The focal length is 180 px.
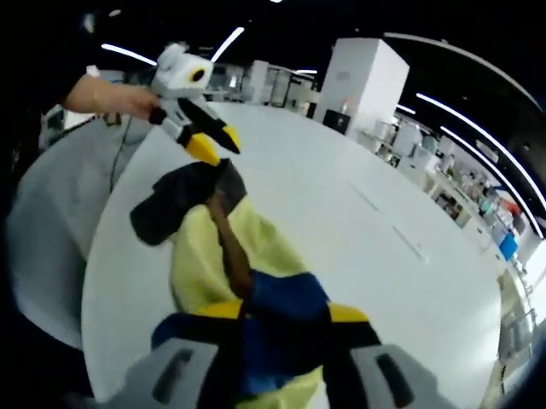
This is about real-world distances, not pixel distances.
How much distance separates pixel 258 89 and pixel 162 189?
606.5 cm

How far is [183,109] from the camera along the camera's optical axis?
201mm

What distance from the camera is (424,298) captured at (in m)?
0.218

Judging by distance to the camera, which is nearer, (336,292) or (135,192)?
(336,292)

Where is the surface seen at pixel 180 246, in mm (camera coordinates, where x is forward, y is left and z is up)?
(165, 105, -29)

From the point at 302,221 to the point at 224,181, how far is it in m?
0.140

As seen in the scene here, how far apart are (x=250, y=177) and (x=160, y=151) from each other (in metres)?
0.285

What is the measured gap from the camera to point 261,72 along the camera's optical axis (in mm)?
4243

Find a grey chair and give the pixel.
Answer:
(47, 221)

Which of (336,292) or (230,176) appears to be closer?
(336,292)

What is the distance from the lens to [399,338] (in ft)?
0.525

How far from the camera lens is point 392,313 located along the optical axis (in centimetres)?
19.0

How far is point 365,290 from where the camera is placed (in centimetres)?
21.3

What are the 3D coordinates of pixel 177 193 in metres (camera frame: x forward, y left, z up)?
(0.202, 0.134, 0.032)

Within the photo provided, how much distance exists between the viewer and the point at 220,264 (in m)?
0.168

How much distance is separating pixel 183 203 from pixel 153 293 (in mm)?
117

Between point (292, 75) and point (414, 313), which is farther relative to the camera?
point (292, 75)

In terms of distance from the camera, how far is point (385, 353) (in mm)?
49
